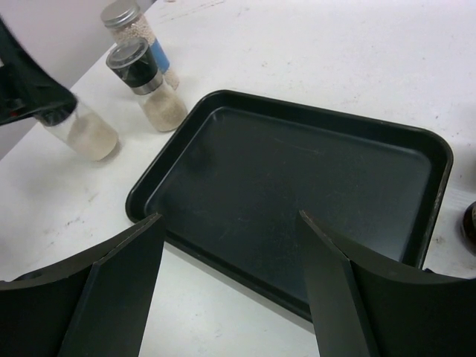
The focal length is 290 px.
Measured from the camera, the black rectangular plastic tray @ <250, 160> is 40 cm away.
The side of the gripper that the black rectangular plastic tray @ <250, 160> is on is the right.
The lateral correction needed for the silver-lidded jar @ <123, 16> is to the left.
Only counting the approach direction, the silver-lidded jar @ <123, 16> is forward of the fingertip plane by 36 cm.
